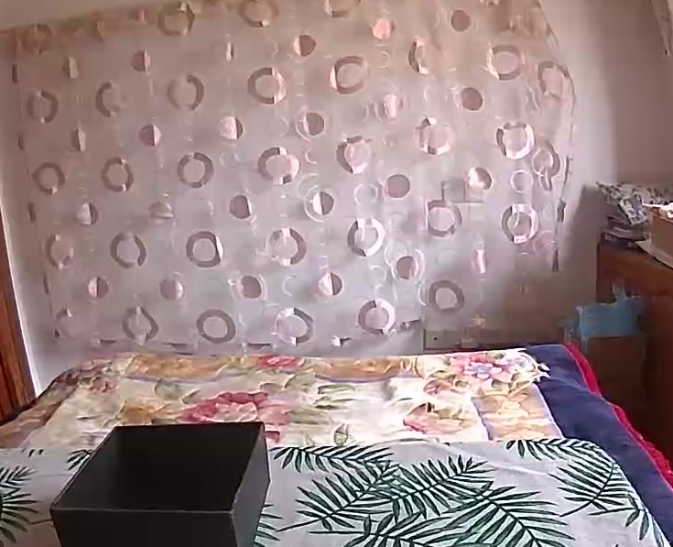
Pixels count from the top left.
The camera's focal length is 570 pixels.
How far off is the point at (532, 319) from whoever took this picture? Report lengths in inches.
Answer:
88.5 inches
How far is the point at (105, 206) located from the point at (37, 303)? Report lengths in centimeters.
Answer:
55.5 centimeters
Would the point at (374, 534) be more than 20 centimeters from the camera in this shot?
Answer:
Yes
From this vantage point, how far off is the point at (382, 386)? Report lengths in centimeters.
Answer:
139.3 centimeters
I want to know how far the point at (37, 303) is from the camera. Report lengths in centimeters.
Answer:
227.6 centimeters
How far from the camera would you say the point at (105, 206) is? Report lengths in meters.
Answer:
2.220 meters
